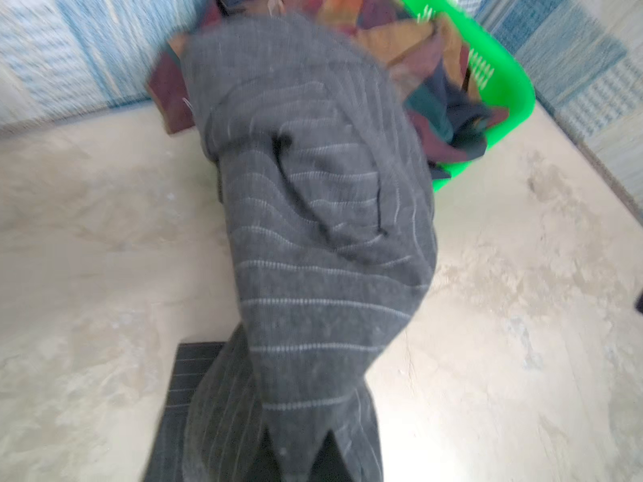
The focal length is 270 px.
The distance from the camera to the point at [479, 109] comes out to 29.7cm.
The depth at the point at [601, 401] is 34.3cm.
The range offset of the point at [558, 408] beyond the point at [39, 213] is 7.2cm.
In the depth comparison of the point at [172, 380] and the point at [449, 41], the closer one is the point at [172, 380].
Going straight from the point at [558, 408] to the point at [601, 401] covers 6.0cm.
